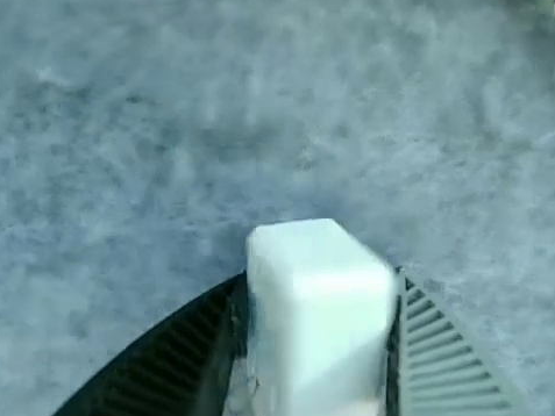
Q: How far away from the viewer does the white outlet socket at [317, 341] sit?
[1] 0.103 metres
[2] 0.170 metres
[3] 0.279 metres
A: 1
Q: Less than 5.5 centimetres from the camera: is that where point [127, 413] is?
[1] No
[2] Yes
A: 1
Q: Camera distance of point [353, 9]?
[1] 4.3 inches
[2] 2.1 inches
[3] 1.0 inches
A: 1
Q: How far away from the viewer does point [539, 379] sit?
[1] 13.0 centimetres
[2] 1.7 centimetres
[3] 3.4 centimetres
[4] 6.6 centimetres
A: 1
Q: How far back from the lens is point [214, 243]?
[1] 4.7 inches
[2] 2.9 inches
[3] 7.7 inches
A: 1
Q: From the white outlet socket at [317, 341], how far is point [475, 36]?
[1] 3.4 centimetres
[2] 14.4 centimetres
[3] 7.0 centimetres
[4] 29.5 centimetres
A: 3
